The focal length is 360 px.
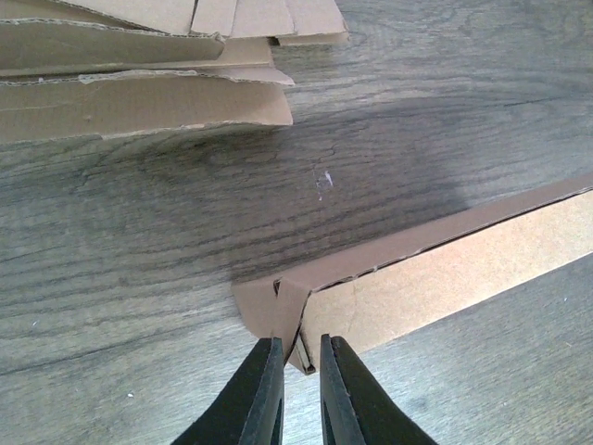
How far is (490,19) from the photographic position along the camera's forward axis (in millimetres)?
344

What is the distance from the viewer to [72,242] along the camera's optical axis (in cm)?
21.9

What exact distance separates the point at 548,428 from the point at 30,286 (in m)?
0.38

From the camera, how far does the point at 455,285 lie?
127mm

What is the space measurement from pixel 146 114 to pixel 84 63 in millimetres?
49

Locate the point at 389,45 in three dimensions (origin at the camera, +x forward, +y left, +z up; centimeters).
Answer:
(30.8, -7.6, 15.3)

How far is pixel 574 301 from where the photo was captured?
30.7 centimetres

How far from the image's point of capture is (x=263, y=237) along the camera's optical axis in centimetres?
24.9

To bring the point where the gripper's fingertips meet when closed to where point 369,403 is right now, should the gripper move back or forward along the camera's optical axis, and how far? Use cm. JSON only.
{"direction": "back", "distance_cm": 3.6}

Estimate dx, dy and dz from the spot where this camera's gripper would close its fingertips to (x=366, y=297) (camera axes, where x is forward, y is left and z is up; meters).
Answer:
(0.020, -0.020, 0.012)

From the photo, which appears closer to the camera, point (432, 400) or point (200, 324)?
point (200, 324)

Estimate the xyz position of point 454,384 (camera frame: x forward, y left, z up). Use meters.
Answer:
(0.265, -0.114, -0.117)

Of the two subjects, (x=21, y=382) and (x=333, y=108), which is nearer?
(x=21, y=382)

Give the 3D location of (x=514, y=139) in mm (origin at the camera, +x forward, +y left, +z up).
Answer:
(324, -193, 78)

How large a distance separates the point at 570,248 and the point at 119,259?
237 millimetres

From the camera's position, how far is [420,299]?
121mm

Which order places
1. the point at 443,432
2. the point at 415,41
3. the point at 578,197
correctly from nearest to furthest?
the point at 578,197
the point at 443,432
the point at 415,41

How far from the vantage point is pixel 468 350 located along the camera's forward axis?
0.896ft

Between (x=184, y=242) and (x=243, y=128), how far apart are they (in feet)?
0.30

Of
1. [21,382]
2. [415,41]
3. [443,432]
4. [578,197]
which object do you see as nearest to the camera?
[578,197]

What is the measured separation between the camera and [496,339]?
0.28m

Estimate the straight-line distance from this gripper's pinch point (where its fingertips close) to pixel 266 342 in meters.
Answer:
0.01

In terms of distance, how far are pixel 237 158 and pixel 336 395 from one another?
0.21 meters

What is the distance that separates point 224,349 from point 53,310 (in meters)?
0.10

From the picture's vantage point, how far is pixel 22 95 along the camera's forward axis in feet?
0.69

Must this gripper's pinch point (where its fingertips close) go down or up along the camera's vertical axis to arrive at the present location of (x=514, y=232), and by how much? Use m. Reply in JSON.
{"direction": "up", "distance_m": 0.032}

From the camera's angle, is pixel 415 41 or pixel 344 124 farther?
pixel 415 41
